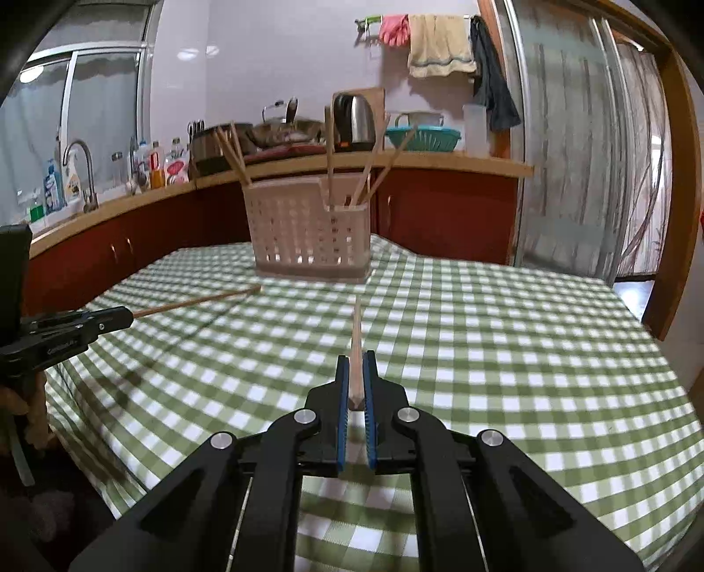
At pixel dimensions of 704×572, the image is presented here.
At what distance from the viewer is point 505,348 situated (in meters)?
0.235

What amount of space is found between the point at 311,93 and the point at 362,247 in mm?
1224

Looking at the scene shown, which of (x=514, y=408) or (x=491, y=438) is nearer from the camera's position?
(x=491, y=438)

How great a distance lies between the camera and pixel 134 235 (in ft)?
2.183

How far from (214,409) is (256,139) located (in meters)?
1.063

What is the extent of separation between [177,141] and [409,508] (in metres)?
1.596

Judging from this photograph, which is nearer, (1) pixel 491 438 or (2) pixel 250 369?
(1) pixel 491 438

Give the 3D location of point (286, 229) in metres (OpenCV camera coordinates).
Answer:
(-0.095, -0.095, 0.364)

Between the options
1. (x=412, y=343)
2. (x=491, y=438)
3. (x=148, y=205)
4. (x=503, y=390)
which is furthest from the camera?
(x=148, y=205)

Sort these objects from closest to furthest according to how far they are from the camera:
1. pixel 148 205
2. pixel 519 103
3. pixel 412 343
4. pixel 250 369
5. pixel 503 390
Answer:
pixel 503 390 < pixel 250 369 < pixel 412 343 < pixel 148 205 < pixel 519 103

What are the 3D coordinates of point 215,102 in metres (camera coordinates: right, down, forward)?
(-0.898, -1.255, 1.232)

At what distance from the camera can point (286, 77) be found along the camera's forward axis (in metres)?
1.056

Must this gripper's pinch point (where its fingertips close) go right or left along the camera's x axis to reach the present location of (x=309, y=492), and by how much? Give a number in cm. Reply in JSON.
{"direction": "left", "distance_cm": 2.8}

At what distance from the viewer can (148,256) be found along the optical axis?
2.407 ft

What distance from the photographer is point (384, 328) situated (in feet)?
0.926

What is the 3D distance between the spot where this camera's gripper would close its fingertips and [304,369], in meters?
0.114

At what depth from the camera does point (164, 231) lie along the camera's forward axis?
782 millimetres

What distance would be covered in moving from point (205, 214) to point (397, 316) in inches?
37.90

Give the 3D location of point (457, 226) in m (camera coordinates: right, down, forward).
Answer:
(0.273, -0.185, 0.660)

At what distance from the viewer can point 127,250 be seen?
645mm

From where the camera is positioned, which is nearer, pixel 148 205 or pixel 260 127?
pixel 148 205

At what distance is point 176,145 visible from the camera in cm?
100.0

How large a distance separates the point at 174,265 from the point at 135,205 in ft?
1.286

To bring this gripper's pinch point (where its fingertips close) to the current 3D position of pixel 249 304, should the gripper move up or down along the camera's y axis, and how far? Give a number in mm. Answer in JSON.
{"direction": "up", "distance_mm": 26}

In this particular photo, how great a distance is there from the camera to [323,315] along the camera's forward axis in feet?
1.015

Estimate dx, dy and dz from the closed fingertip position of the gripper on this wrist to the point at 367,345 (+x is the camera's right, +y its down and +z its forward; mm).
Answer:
(11, 11, 130)

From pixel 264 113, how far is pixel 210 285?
766mm
